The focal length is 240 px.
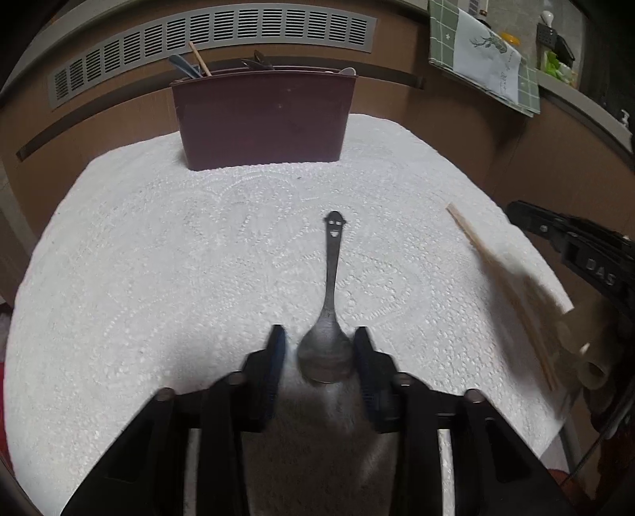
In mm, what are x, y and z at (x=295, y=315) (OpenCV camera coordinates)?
(-13, 27, 138)

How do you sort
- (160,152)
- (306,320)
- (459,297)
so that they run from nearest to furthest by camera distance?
(306,320) < (459,297) < (160,152)

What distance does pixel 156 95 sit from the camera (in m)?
0.253

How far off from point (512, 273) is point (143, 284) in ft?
1.015

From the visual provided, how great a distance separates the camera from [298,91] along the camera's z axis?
189 millimetres

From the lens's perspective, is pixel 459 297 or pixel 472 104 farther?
pixel 472 104

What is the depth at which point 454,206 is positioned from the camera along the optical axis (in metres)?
0.234

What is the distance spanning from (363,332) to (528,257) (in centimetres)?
23.3

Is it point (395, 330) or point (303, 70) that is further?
point (303, 70)

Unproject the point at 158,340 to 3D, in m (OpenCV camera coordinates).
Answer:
(-0.093, 0.042, 0.115)

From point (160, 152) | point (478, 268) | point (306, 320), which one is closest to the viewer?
point (306, 320)

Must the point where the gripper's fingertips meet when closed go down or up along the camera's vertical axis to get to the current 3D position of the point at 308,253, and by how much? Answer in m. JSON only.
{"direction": "up", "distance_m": 0.046}

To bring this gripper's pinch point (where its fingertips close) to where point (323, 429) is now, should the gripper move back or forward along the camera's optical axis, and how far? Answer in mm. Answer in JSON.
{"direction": "back", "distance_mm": 32}

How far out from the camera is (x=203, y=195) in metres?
0.202

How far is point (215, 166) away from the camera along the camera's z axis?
0.773 feet

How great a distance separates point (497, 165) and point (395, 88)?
1.665 feet

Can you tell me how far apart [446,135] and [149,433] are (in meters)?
0.716

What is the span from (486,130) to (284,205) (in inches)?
28.22

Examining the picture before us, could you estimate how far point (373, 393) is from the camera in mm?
76

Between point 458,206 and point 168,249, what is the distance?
0.287 meters

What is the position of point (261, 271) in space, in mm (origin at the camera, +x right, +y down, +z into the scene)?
(-37, 2, 155)

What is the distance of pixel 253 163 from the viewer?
0.244 m

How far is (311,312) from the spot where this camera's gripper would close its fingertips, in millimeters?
14

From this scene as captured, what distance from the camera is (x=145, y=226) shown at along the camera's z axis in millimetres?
171

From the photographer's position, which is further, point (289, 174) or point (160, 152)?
point (160, 152)

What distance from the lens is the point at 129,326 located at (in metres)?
0.117

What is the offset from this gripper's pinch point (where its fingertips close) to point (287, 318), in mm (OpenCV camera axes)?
(-17, -6, 6)
